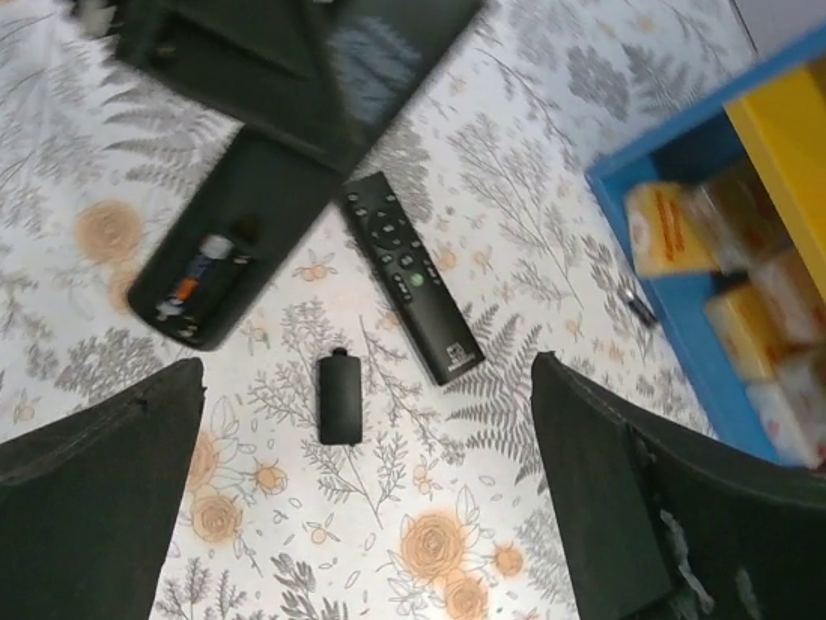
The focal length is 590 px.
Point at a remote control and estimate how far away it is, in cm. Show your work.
Position in the image: (379, 224)
Edge pixels: (386, 289), (432, 263)
Apparent size = √((432 − 386)² + (289 − 263)²) = 53 px
Physical size ≈ 3.7 cm
Depth = focal length × physical size / apparent size = 590 × 3.7 / 53 = 41.2 cm
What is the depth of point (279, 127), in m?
0.206
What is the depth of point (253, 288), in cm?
24.1
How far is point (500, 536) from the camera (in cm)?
39.9
